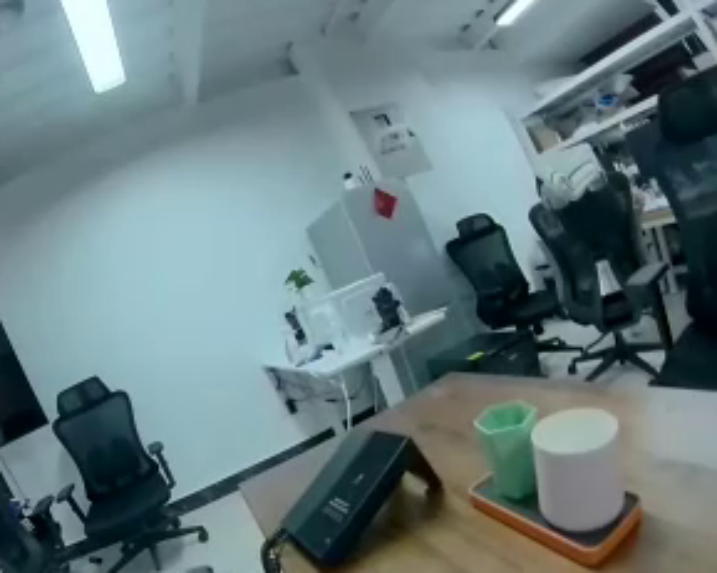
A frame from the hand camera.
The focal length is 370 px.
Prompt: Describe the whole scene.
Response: This is a tilted view of an office with pale walls, several black mesh chairs and a white desk beside a grey cabinet. In the foreground is a wooden table with a black device and a small orange-edged tray holding two containers. Cluttered shelves are on the right, and lights are on in the ceiling.

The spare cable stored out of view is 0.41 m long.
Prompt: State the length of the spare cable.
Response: The spare cable is 0.41 m long.

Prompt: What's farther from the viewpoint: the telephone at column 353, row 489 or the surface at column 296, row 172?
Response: The surface at column 296, row 172.

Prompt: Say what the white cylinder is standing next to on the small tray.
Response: a green angular cup

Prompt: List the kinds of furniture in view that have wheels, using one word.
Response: Chairs

